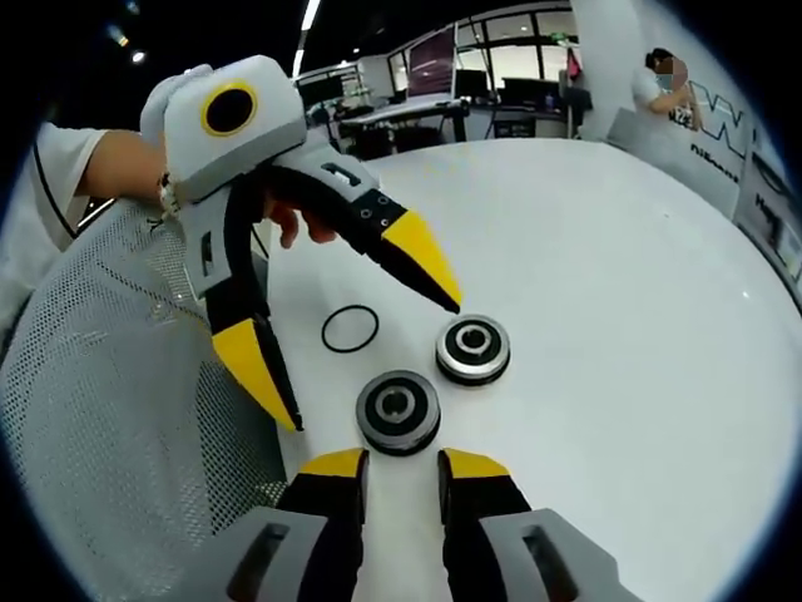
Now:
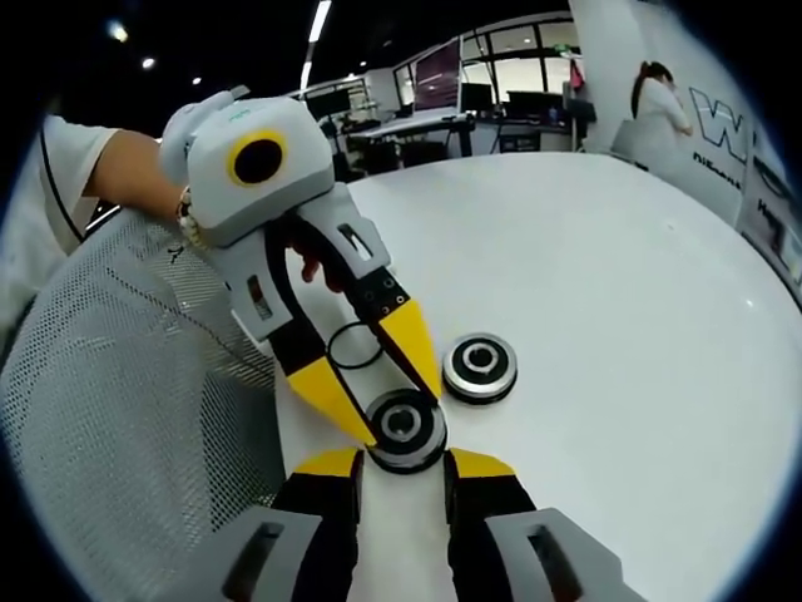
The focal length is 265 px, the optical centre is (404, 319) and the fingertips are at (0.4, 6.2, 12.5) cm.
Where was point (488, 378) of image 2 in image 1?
[480, 359]
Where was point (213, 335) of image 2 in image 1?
[207, 324]
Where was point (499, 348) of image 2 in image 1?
[492, 329]
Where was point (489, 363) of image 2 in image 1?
[482, 344]
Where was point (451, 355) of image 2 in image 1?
[444, 336]
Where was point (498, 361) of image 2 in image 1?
[490, 343]
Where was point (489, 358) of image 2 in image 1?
[482, 339]
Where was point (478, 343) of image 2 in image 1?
[471, 324]
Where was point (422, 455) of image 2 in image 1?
[415, 437]
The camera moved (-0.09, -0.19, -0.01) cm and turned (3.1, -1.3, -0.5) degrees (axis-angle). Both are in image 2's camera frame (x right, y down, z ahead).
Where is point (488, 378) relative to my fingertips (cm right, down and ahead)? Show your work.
In image 1: (480, 359)
Lens distortion: small
With the camera's turn undone = (480, 359) rotated by (-3.1, 1.3, 0.5) degrees = (487, 375)
Shift in y = 375 - 378 = -3 px, too small to triangulate
Depth ≈ 13.1 cm
Right of the camera ≈ 4.4 cm
Down from the camera ≈ 3.0 cm
Offset = (right, down, depth) - fingertips = (4.4, 3.0, 13.1) - (0.4, 6.2, 12.5) = (4.0, -3.2, 0.6) cm
Between the fingers? no
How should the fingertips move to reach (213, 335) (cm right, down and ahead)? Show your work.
In image 1: (207, 324)
Lens distortion: too large to triangulate
Depth ≈ 18.2 cm
Right of the camera ≈ -16.1 cm
Down from the camera ≈ 1.3 cm
Offset = (right, down, depth) - fingertips = (-16.1, 1.3, 18.2) - (0.4, 6.2, 12.5) = (-16.5, -4.9, 5.7) cm
Between the fingers? no
